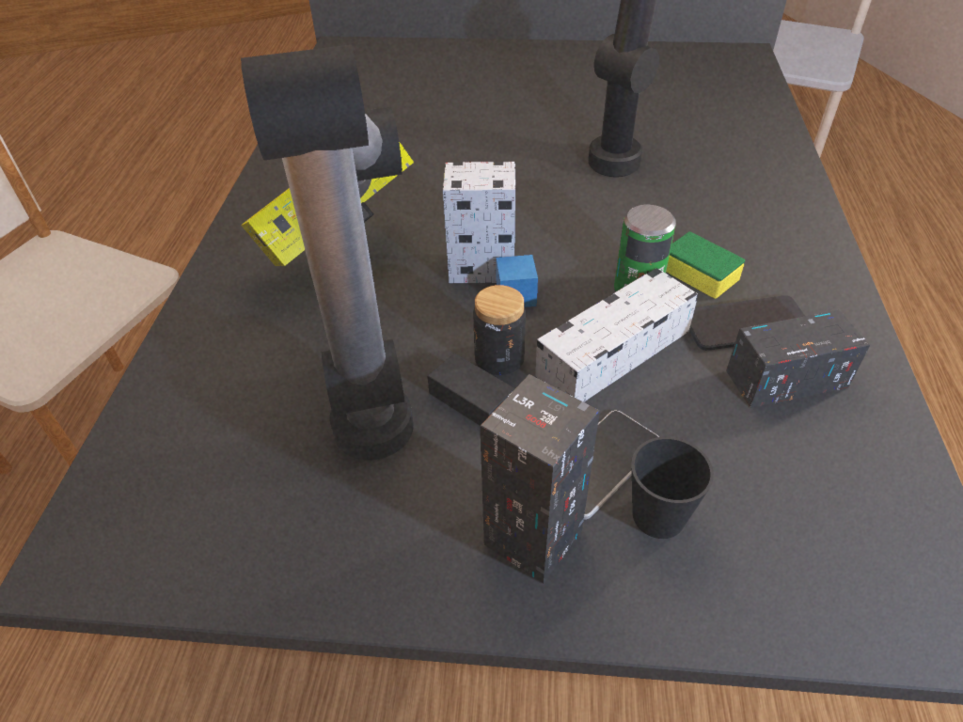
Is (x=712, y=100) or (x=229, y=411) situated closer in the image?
(x=229, y=411)

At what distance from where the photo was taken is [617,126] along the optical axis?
46.26 inches

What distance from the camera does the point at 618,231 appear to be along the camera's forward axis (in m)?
1.12

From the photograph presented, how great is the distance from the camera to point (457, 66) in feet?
5.02

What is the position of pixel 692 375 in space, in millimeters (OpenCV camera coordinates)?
(263, 18, 910)

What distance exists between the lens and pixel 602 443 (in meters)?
0.83

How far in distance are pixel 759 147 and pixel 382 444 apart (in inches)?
35.13

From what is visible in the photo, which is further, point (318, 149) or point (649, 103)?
point (649, 103)

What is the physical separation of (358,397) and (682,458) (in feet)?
1.11

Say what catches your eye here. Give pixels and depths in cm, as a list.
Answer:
- cup (669, 479): 76.9 cm
- jar (499, 329): 85.4 cm

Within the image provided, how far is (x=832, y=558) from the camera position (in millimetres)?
734

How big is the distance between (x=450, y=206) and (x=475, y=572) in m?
0.47

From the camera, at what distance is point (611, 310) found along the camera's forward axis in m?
0.90

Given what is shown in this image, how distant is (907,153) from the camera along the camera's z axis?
2744 millimetres

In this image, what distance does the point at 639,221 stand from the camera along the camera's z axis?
930 millimetres

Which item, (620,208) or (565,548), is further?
(620,208)

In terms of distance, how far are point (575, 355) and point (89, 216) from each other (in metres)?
2.33

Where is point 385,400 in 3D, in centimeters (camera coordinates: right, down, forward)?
(-10.3, 4.3, 77.8)
